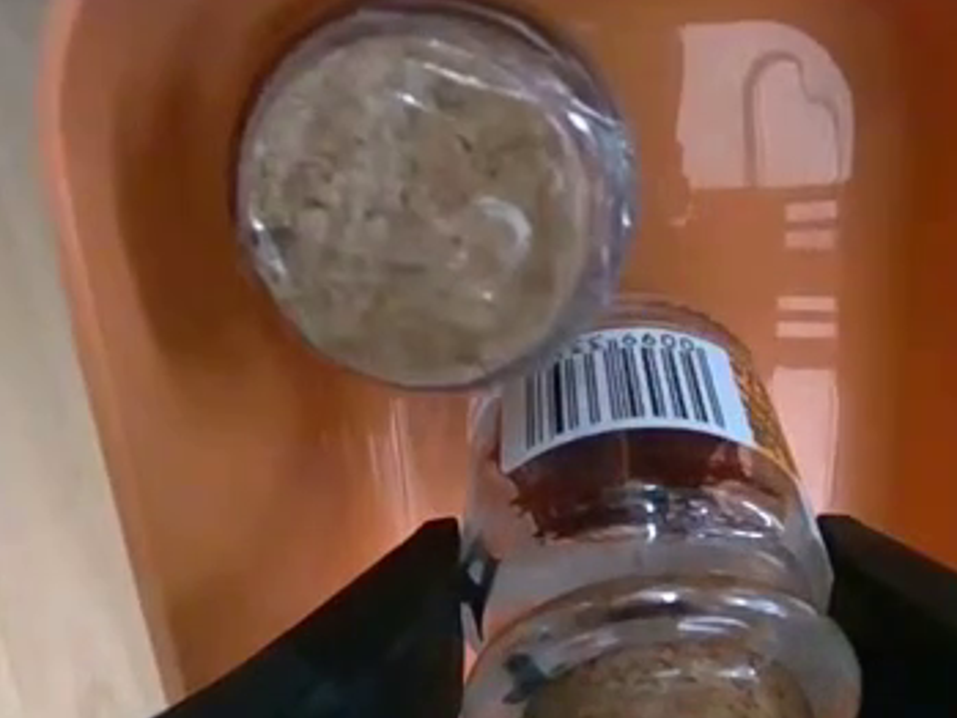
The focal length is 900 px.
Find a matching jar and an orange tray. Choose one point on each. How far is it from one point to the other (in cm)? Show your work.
Matching jar: at (431, 184), depth ≈ 7.9 cm
Orange tray: at (171, 409), depth ≈ 9.6 cm
Gap in the image plane ≈ 3.6 cm
Depth gap = 9.6 - 7.9 = 1.7 cm
Total distance = √(gap in the image plane² + depth gap²) = √(3.6² + 1.7²) = 4.0 cm
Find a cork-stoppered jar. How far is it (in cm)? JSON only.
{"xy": [632, 574], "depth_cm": 8.2}
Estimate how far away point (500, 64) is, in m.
0.08
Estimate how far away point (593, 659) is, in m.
0.08
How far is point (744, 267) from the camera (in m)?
0.14
